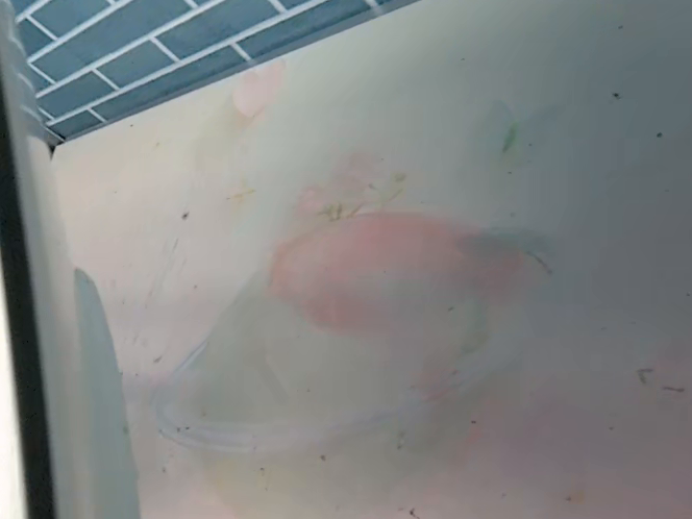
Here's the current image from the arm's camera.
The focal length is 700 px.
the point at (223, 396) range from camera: 18.7 inches.
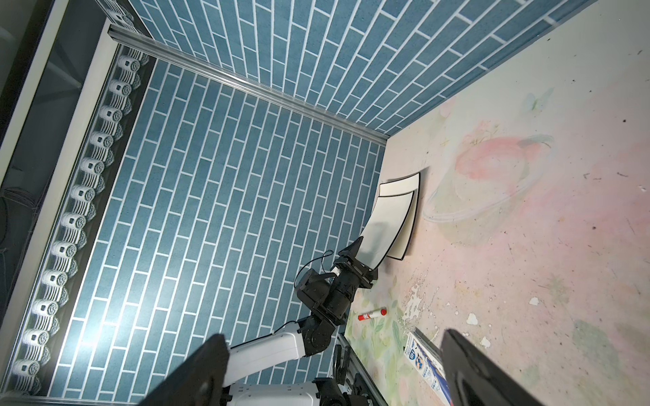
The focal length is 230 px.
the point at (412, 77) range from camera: 23.2 inches.
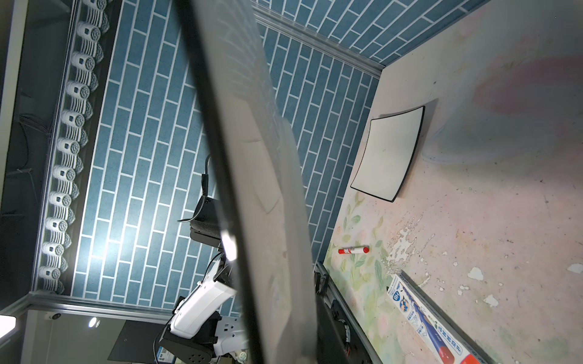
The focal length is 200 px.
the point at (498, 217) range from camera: 11.7 inches.
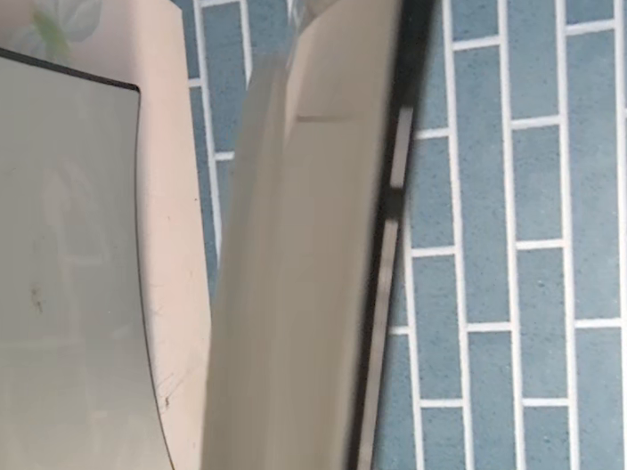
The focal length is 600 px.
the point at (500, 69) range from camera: 19.8 inches.
